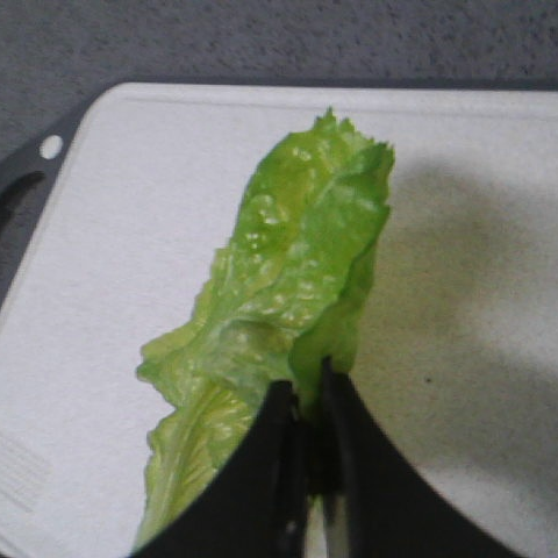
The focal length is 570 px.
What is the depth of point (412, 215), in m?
0.211
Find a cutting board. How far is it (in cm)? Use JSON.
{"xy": [515, 369], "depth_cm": 17.6}
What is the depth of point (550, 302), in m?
0.178
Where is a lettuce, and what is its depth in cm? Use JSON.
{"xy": [279, 302], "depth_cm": 13.2}
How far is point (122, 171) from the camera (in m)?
0.297
